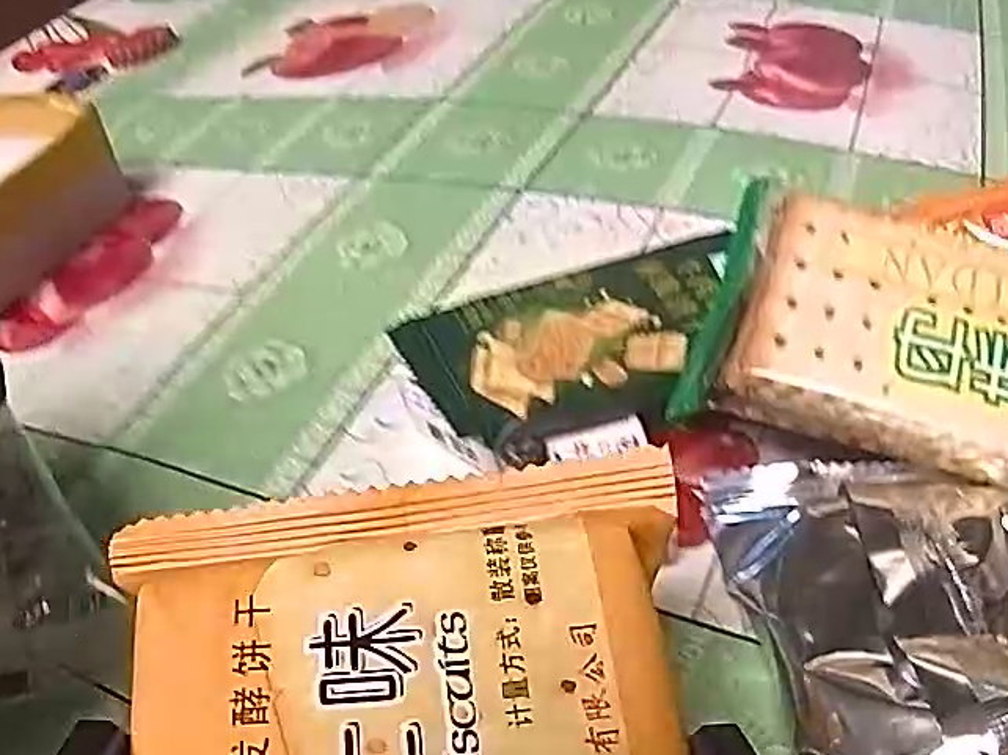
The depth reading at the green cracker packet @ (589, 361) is 197 mm.
